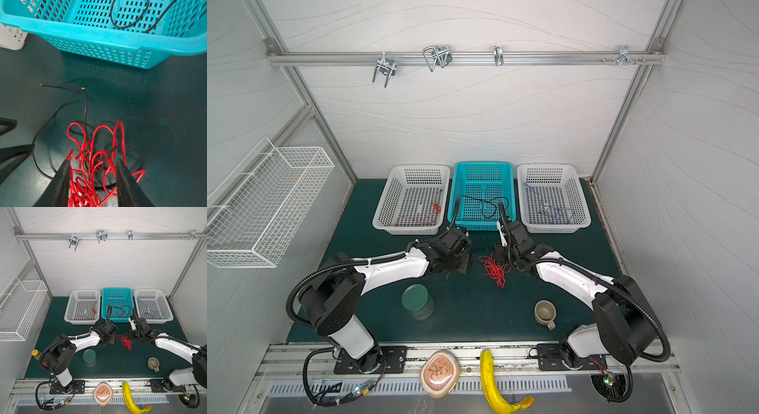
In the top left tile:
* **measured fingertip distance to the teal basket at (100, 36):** 107 mm
